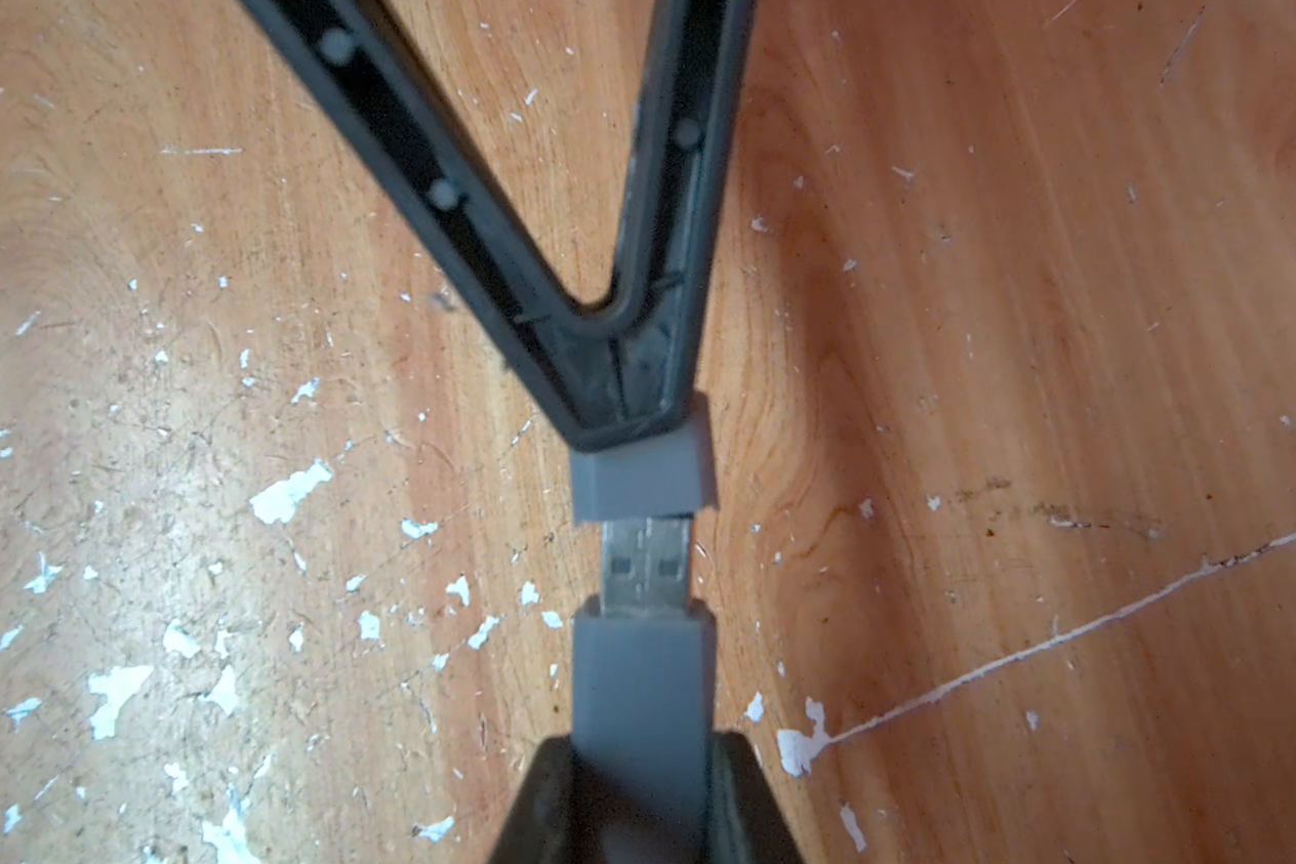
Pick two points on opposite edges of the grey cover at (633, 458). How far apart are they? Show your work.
True size ≈ 1.8 cm
Edge pixels: (571, 464), (711, 452)
Size in the image = √((711 - 571)² + (464 - 452)²) = 141 px
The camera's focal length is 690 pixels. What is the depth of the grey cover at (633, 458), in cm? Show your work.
Distance from the camera = focal length · true size / size in the image = 690 · 1.8 / 141 = 8.8 cm
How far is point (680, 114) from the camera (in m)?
0.07
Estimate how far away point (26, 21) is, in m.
0.20
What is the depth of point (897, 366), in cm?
19.6
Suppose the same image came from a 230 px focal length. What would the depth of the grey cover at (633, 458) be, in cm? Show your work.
Distance from the camera = focal length · true size / size in the image = 230 · 1.8 / 141 = 2.9 cm
